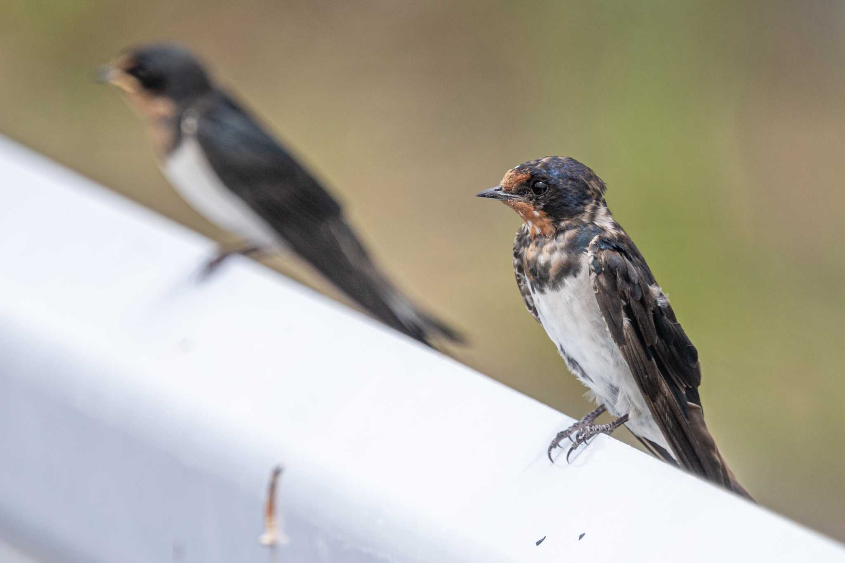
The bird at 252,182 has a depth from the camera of 692 mm.
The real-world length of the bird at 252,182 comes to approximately 155 mm.
